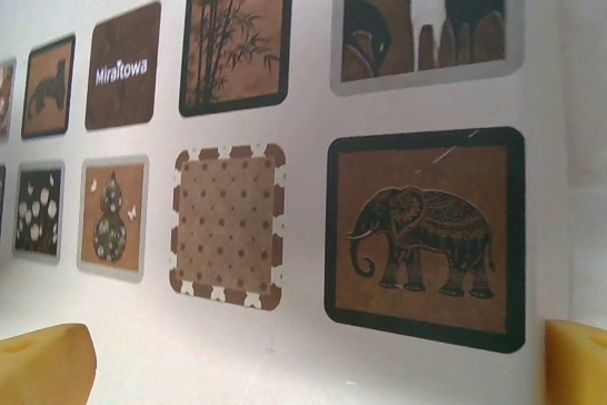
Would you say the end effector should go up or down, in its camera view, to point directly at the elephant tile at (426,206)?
up
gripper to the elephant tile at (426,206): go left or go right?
right
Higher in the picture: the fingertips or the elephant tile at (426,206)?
the elephant tile at (426,206)
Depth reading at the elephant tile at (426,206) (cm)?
8.8 cm
